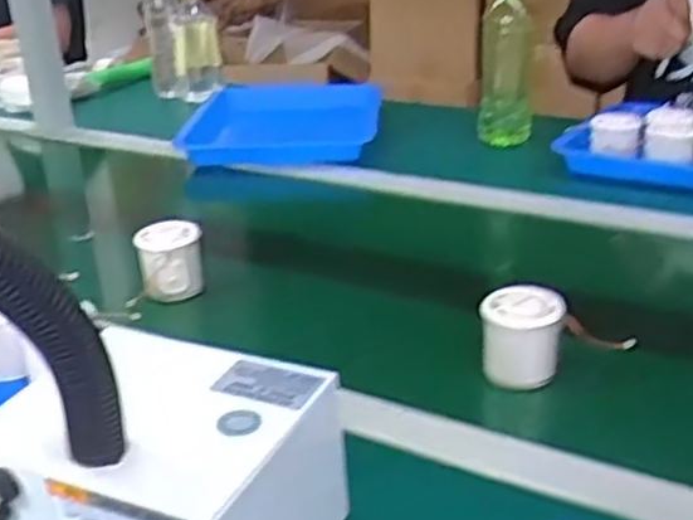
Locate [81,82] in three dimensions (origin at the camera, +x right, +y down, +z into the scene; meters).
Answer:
(-0.450, -0.300, 1.529)

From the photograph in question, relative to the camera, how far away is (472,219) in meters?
1.255

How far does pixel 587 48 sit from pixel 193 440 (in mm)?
1111

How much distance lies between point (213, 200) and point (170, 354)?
1.144 meters

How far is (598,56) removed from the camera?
134.4cm

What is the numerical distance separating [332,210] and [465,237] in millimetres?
223

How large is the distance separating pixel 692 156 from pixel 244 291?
1.790ft

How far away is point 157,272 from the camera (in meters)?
0.806

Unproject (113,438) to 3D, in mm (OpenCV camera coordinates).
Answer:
(-111, 85, 423)

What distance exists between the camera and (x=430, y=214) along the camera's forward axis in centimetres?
134.2

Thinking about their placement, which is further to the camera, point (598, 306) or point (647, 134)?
point (647, 134)

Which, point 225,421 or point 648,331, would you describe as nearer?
point 225,421

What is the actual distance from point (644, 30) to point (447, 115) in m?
0.306

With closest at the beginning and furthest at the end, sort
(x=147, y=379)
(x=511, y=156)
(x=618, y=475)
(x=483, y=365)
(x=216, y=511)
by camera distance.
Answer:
1. (x=216, y=511)
2. (x=147, y=379)
3. (x=618, y=475)
4. (x=483, y=365)
5. (x=511, y=156)

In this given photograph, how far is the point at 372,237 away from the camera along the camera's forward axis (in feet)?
4.700

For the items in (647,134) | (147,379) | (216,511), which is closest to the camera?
(216,511)

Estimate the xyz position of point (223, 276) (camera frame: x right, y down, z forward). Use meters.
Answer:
(-0.113, 0.015, 0.821)

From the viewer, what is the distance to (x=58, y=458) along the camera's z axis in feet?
1.407

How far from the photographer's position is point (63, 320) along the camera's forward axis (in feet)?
1.254

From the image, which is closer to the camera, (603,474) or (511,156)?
(603,474)

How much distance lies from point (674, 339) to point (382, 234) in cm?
70.1

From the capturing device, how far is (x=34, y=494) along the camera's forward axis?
1.429 feet

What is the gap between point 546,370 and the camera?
0.667m
